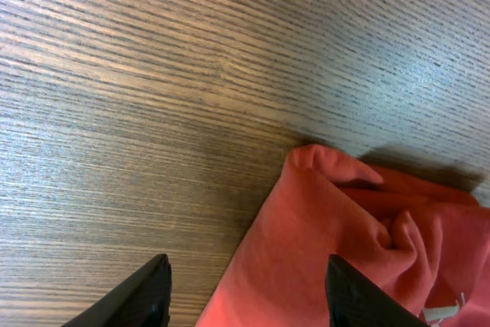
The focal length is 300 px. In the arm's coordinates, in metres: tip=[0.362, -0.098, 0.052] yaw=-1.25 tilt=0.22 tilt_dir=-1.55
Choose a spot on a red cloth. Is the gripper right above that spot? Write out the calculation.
Red cloth: at (446, 251)
Going straight down, the gripper lands at: (222, 169)
Offset right in the image ≈ 0.103 m
Offset up in the image ≈ -0.030 m
Image right, in the arm's axes = (cos(yaw), sin(yaw)) = (cos(-1.25), sin(-1.25)) = (0.315, -0.949)
Image up, in the arm's axes = (-sin(yaw), cos(yaw)) = (0.949, 0.315)
Move = offset right × image right + offset up × image up = 0.103 × (0.315, -0.949) + (-0.030) × (0.949, 0.315) = (0.004, -0.107) m
Target = tip + move = (0.362, -0.098) + (0.004, -0.107) = (0.366, -0.205) m
Length of the move = √(0.004² + (-0.107)²) = 0.107 m
Lined up (within 0.02 m)? 0.107 ≥ 0.02, so no
